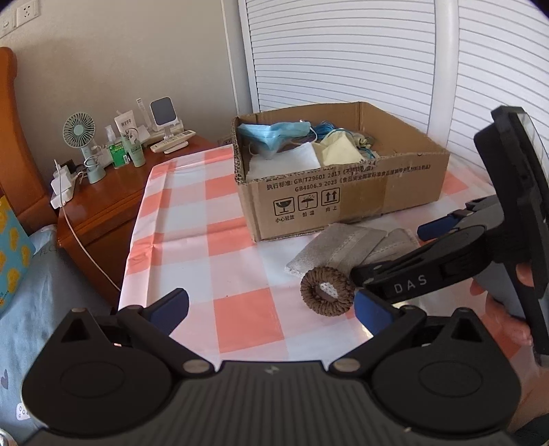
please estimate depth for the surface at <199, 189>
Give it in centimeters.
Close to 38.1 centimeters.
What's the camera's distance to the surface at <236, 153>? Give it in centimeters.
28.4 centimeters, roughly.
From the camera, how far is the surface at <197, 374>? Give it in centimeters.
It's 5.7 centimeters away.
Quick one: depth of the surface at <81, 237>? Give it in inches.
I'd estimate 18.3 inches.
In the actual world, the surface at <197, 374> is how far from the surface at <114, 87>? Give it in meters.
About 0.953 meters, straight-line.
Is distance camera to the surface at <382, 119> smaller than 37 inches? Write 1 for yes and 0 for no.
1
